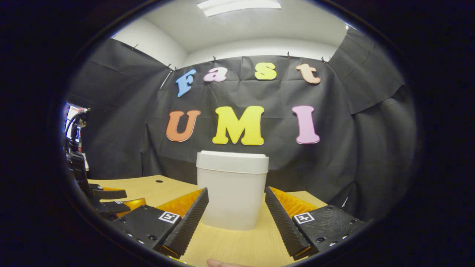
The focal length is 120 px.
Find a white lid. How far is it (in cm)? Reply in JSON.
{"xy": [223, 161], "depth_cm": 27.9}
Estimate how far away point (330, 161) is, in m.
0.602
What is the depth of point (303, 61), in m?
0.784
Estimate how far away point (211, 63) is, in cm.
103.8
